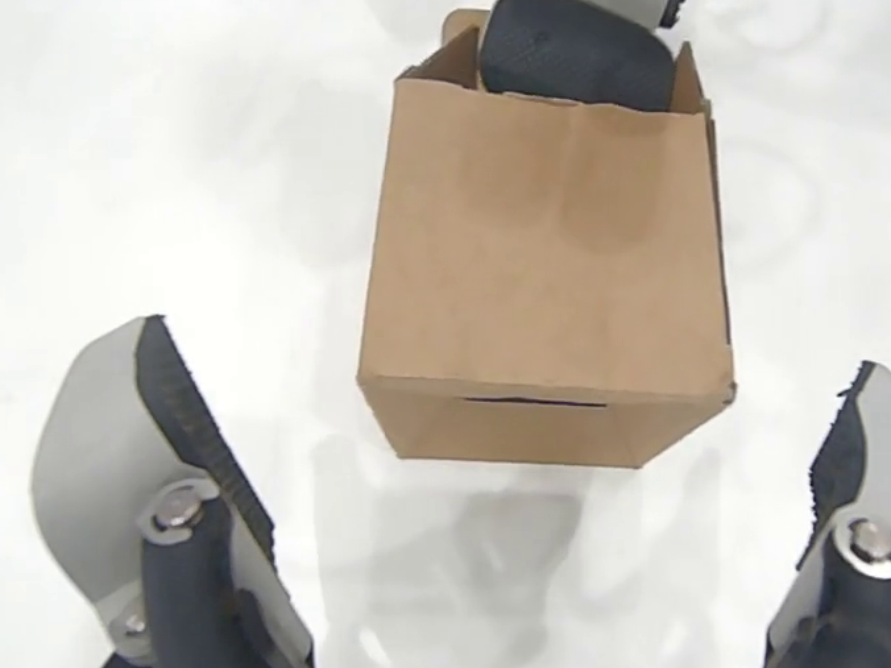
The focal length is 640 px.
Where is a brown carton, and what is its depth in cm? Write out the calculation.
Location: (548, 291)
Edge pixels: (376, 231), (720, 245)
Span in pixels = √((720 - 376)² + (245 - 231)²) = 344 px
Real span ≈ 7.8 cm
Depth = focal length × real span / span in pixels = 640 × 7.8 / 344 = 14.5 cm
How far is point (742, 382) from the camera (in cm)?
22.5
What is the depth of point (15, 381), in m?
0.194
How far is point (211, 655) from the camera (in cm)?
6.8
